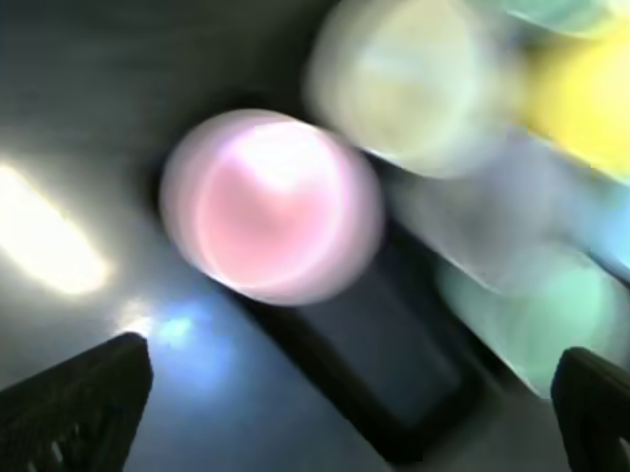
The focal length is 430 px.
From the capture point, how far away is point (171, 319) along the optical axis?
0.255m

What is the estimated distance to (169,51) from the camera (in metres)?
0.229

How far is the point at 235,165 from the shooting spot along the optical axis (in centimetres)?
16.2

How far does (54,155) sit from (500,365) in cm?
31.7

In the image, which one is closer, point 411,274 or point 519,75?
point 519,75

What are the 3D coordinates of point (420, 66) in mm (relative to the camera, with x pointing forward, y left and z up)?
(203, -51, 82)

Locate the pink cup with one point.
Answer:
(269,207)

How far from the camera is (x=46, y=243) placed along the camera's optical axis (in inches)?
9.15

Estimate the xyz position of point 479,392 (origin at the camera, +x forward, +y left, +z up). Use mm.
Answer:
(310, -122, -116)

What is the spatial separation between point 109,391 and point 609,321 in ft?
0.850

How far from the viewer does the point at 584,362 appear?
8.0cm

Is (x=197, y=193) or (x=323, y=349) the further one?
(x=323, y=349)

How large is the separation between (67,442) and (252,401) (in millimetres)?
208

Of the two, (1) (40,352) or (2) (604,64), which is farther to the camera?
(1) (40,352)

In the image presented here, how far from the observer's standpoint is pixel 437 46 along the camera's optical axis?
7.97 inches

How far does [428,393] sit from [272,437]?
0.114m

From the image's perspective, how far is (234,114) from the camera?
0.794 feet

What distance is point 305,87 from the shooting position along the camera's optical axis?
24.7cm
